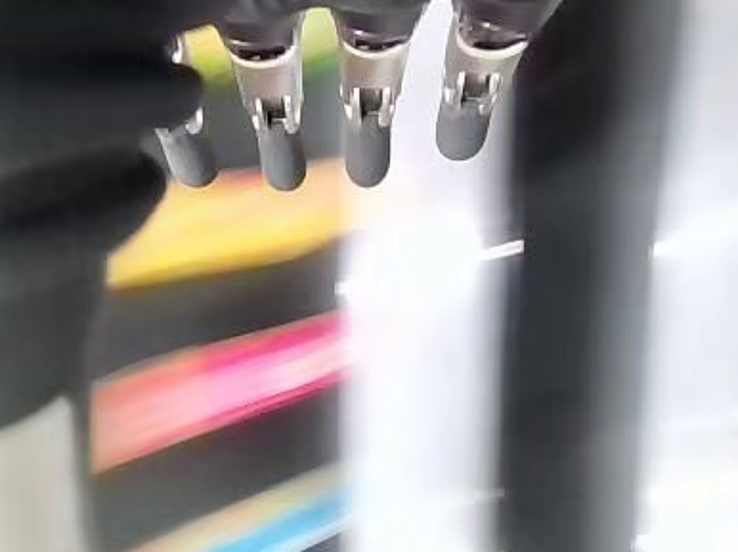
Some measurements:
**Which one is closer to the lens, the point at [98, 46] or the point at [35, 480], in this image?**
point at [98, 46]

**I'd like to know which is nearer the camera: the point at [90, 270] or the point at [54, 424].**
point at [90, 270]

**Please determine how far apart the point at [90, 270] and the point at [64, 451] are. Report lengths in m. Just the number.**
0.093

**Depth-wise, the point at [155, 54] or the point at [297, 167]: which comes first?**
point at [155, 54]

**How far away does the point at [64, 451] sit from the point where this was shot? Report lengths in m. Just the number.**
0.139

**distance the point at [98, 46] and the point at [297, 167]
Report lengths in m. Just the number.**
0.138

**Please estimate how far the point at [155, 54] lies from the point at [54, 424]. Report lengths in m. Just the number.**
0.102

